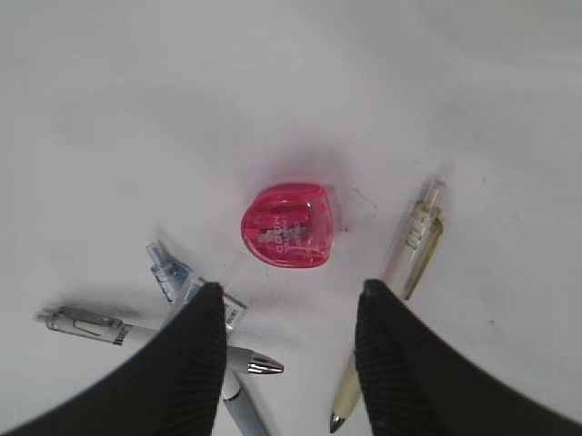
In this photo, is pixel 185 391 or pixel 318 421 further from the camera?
pixel 318 421

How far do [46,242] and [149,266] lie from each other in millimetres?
60

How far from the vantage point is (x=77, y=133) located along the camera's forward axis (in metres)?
0.220

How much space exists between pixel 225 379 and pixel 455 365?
0.623 feet

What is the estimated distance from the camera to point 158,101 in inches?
8.13

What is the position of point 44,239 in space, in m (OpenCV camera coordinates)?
(-0.136, 0.021, 0.246)

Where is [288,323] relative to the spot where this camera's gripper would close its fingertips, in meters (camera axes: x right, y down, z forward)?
(-0.001, 0.039, 0.113)

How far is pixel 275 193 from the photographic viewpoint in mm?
196

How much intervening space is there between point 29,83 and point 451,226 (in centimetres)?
20.9

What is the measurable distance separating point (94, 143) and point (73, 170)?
0.020 metres

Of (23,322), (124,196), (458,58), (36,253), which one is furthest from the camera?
(23,322)

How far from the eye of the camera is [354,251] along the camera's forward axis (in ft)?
0.698

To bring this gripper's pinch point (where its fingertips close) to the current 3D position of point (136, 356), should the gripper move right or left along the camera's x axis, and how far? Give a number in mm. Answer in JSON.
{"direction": "left", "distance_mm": 28}

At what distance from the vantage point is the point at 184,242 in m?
0.230

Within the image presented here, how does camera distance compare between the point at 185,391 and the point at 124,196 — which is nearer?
the point at 185,391

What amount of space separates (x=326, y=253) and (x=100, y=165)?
12.0 cm

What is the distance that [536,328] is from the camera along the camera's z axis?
208mm

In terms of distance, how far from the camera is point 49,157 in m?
0.227

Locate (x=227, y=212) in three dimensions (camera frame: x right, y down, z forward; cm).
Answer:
(-3.2, 0.5, 21.9)

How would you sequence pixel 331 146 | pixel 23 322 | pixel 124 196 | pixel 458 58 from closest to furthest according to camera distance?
pixel 458 58 < pixel 331 146 < pixel 124 196 < pixel 23 322

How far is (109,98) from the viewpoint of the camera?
0.691ft

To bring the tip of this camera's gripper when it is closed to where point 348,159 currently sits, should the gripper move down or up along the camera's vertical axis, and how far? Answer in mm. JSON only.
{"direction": "up", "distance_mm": 44}

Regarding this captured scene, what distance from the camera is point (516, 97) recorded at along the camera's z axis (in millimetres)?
178

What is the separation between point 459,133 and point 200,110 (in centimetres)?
11.4

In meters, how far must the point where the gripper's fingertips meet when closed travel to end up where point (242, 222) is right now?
0.083

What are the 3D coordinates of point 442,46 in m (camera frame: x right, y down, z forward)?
(0.059, -0.061, 0.177)
